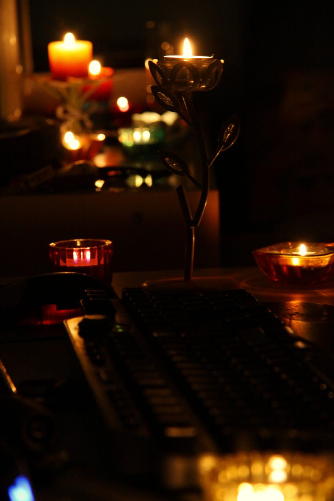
- I need to know which of the metal rose candle holder located at x=182, y=104 and the surface at x=32, y=208 is farther from the camera.
- the surface at x=32, y=208
- I need to know which of the red glass votive holder located at x=83, y=257 and the surface at x=215, y=348 is farther from the camera.
- the red glass votive holder located at x=83, y=257
- I need to know which of the surface at x=161, y=396 and the glass votive holder rim located at x=85, y=246 is farther from the camera.
- the glass votive holder rim located at x=85, y=246
- the camera and the surface at x=32, y=309 more than 20 inches apart? (Y/N)
- Y
- What's the spatial distance between the red glass votive holder located at x=83, y=257 and the surface at x=215, y=348? No need to be exact. Say it as you would aloud.
- eleven inches
- The metal rose candle holder located at x=182, y=104 and the glass votive holder rim located at x=85, y=246: distance? No need to be exact. Say it as you would aloud.
- seven inches
